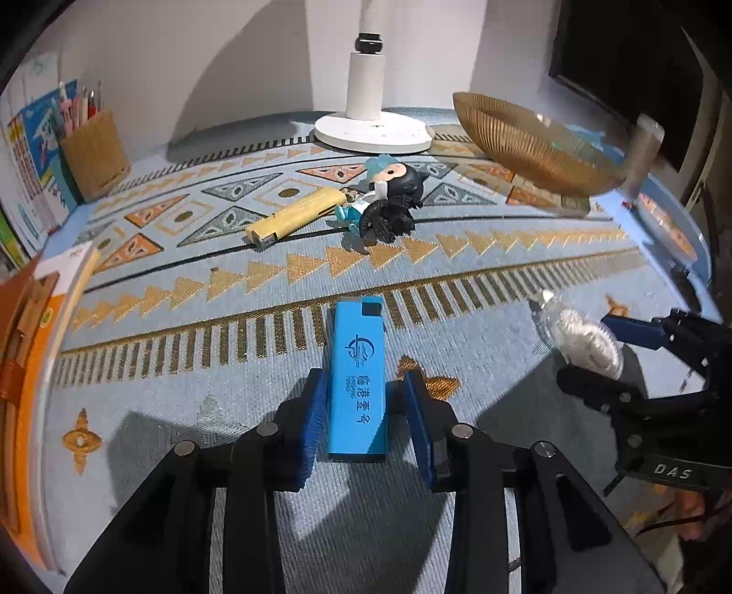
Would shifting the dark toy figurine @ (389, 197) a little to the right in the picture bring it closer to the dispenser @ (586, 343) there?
yes

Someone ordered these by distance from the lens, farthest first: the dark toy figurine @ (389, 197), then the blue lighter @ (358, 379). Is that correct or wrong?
correct

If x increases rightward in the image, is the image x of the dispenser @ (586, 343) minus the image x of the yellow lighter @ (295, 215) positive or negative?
positive

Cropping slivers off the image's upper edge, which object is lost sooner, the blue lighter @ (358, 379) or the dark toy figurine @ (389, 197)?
the dark toy figurine

